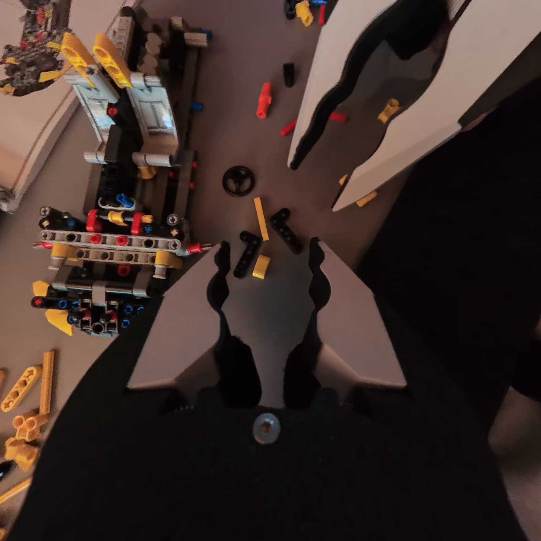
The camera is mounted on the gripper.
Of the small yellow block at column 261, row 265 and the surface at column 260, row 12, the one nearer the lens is the small yellow block at column 261, row 265.
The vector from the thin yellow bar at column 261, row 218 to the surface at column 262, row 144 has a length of 6.1 cm.
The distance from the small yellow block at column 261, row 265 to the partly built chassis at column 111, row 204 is 9.8 cm.
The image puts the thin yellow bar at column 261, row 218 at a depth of 15.5 cm.
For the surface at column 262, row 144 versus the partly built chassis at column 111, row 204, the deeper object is the surface at column 262, row 144.
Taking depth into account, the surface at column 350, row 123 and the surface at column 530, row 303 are 16.1 cm apart.
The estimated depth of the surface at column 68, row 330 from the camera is 14.2 cm.
